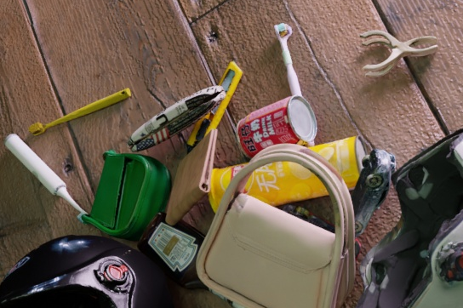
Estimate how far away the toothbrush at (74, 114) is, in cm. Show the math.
Edges: (29, 131), (131, 92)
Physical size across the view ≈ 17.5 cm
Size in pixels = √((131 − 29)² + (131 − 92)²) = 109 px
Focal length ≈ 780 px
Distance = focal length × physical size ÷ size in pixels = 780 × 17.5 ÷ 109 = 125.2 cm
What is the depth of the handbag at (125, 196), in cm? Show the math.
Edges: (144, 155), (113, 237)
Physical size across the view ≈ 13.1 cm
Size in pixels = √((144 − 113)² + (237 − 155)²) = 88 px
Distance = focal length × physical size ÷ size in pixels = 780 × 13.1 ÷ 88 = 116.1 cm
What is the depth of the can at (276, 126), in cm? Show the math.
Edges: (236, 135), (315, 115)
Physical size across the view ≈ 11.1 cm
Size in pixels = √((315 − 236)² + (135 − 115)²) = 81 px
Distance = focal length × physical size ÷ size in pixels = 780 × 11.1 ÷ 81 = 106.9 cm
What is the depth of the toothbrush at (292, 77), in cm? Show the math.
Edges: (281, 22), (309, 146)
Physical size across the view ≈ 17.8 cm
Size in pixels = √((309 − 281)² + (146 − 22)²) = 127 px
Distance = focal length × physical size ÷ size in pixels = 780 × 17.8 ÷ 127 = 109.3 cm
